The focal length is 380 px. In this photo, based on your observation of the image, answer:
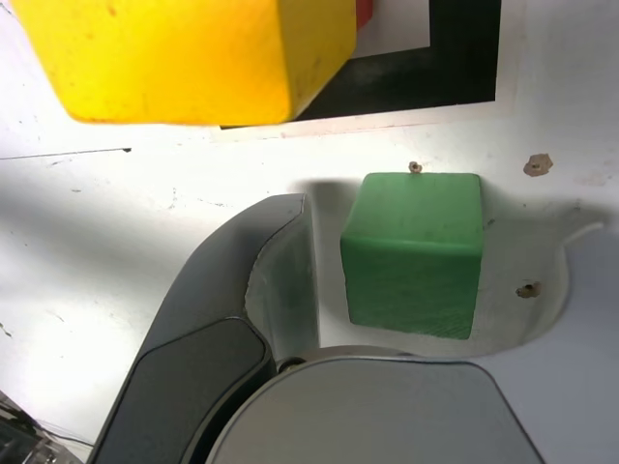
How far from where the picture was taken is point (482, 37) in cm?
10.5

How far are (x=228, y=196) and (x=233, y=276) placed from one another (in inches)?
3.57

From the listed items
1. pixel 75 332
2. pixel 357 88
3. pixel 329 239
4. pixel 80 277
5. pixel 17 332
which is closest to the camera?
pixel 357 88

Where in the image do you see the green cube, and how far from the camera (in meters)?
(415,251), 0.108 meters

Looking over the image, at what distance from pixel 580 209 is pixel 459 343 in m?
0.081

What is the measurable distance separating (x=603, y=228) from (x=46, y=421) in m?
0.667

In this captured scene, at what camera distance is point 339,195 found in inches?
5.98

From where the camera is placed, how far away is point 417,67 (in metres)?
0.115

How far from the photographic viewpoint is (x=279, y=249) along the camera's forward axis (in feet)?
0.319

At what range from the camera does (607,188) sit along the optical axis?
0.119m

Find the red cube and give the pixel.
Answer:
(365, 13)

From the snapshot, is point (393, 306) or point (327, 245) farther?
point (327, 245)

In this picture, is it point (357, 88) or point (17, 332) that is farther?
point (17, 332)

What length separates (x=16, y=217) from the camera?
0.765 ft

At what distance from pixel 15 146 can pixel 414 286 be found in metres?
0.208

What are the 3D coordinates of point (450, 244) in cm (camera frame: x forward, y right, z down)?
(10.5, 4.0, 0.3)

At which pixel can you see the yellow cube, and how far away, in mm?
[185, 58], 48 mm

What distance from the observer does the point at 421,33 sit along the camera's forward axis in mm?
109

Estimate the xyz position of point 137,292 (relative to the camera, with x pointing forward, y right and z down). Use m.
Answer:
(0.243, -0.109, 0.039)

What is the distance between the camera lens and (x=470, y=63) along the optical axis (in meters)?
0.110
